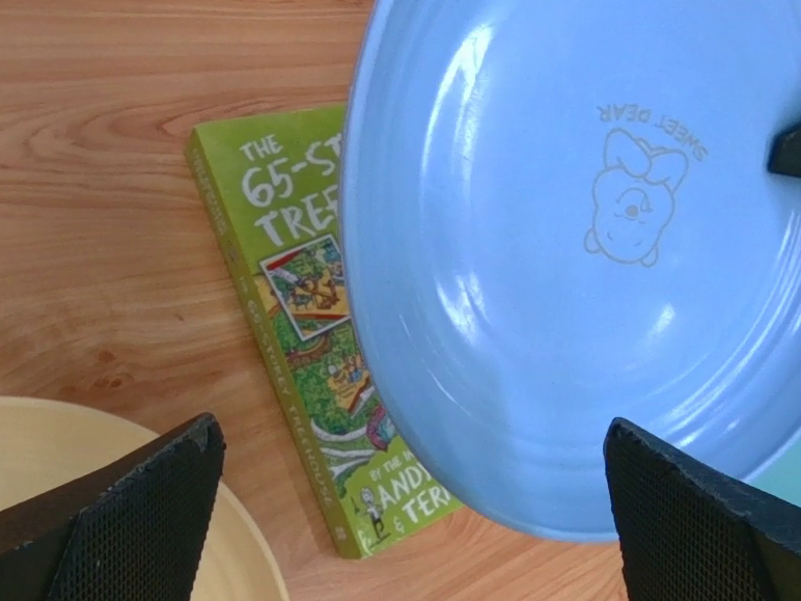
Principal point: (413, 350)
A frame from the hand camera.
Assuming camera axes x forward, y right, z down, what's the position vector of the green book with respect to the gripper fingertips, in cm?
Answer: (14.8, -6.6, -10.4)
